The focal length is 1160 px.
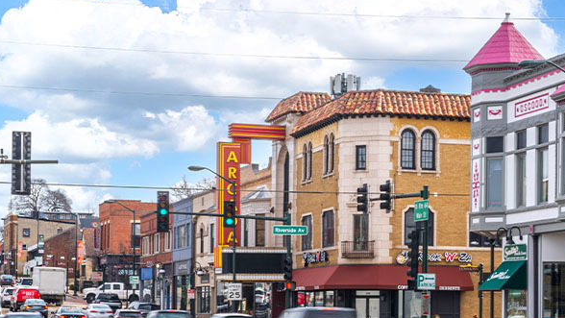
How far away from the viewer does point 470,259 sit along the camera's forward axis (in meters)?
60.3

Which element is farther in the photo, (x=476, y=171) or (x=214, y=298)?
(x=214, y=298)

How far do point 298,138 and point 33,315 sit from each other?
2892 cm

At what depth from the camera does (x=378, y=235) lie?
59829mm

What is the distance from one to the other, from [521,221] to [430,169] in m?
18.4

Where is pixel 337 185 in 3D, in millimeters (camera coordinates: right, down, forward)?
(2933, 1425, 61877)

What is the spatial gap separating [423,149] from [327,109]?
6742 mm

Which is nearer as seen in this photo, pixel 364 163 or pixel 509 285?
pixel 509 285

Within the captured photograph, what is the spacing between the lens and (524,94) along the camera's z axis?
42817mm

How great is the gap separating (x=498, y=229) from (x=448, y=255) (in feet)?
51.6

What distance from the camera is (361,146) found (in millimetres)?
60972

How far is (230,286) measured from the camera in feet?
202

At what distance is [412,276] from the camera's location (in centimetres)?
4232

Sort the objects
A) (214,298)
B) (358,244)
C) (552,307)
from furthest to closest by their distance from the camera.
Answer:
(214,298)
(358,244)
(552,307)

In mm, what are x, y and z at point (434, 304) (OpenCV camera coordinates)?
(7790, 7431, 59064)

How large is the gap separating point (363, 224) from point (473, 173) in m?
15.6

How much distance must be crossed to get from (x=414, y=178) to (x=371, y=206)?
12.7 ft

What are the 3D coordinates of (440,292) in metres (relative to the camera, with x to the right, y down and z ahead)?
(8.12, 6.87, 59.35)

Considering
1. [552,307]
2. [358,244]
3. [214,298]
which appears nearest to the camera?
[552,307]

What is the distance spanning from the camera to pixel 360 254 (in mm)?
59826

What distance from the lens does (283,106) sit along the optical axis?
73.3m

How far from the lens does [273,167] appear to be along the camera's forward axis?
2836 inches
